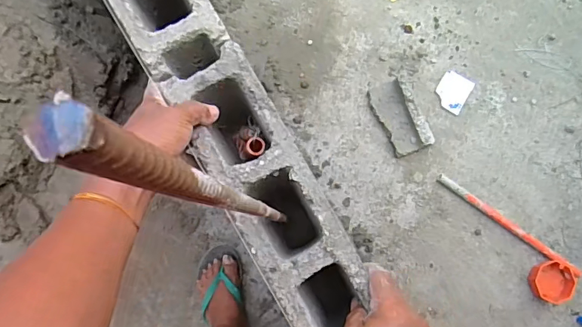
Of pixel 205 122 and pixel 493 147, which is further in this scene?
pixel 493 147

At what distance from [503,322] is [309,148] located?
69.5 cm

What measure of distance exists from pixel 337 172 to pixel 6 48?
2.632 ft

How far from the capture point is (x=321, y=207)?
477mm

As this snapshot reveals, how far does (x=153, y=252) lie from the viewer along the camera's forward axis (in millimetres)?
1187

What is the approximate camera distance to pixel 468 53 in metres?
1.241

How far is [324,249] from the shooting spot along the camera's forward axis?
0.471 m

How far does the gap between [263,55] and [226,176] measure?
2.656 feet

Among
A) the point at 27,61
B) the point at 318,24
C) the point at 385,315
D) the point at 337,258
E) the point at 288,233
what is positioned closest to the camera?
the point at 385,315

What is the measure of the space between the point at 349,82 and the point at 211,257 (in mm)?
583

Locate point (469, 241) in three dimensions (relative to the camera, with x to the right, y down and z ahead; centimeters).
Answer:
(47.8, 20.9, 115.3)

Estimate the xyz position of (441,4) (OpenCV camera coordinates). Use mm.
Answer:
(431, -452, 1258)

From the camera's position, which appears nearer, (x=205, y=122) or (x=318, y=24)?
(x=205, y=122)

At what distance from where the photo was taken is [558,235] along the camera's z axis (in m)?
1.153

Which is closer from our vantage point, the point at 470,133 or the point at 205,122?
the point at 205,122

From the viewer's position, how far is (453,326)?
112.3 centimetres

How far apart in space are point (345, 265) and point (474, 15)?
41.70 inches

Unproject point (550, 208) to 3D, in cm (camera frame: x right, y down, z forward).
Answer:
(71.5, 12.4, 116.3)

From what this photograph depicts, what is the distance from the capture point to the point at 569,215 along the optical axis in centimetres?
115.7

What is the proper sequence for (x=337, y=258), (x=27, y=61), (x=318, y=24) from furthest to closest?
1. (x=318, y=24)
2. (x=27, y=61)
3. (x=337, y=258)

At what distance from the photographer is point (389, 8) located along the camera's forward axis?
1.258 meters

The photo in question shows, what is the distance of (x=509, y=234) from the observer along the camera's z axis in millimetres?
1156

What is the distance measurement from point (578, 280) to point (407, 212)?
50.1cm
